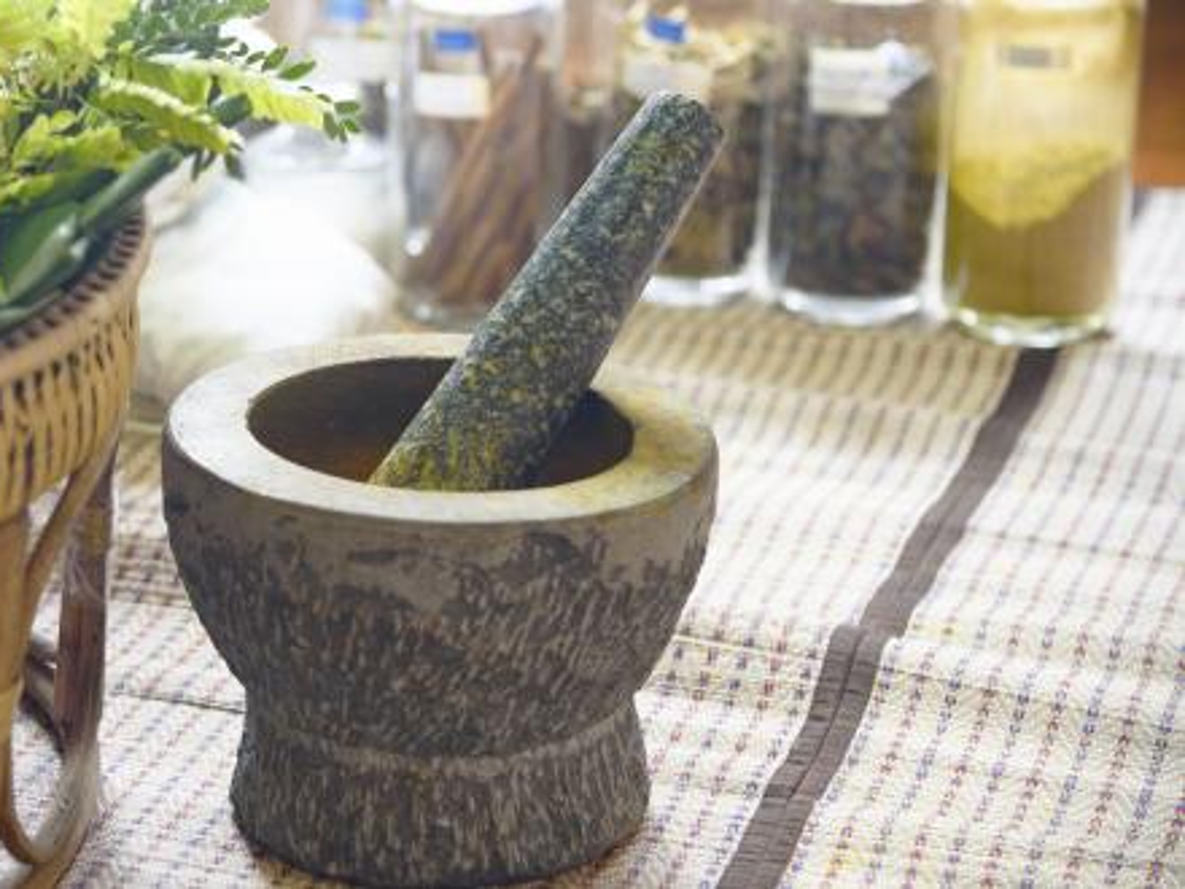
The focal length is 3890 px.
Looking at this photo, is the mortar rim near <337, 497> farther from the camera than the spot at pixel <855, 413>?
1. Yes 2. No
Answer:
2
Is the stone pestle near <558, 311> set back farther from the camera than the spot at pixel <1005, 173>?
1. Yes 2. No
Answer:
2
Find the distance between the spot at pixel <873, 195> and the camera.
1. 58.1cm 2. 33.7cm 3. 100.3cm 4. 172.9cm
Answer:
4
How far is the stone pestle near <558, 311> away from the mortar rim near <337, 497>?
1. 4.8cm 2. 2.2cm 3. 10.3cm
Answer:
3
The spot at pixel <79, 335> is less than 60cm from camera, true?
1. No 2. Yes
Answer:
1
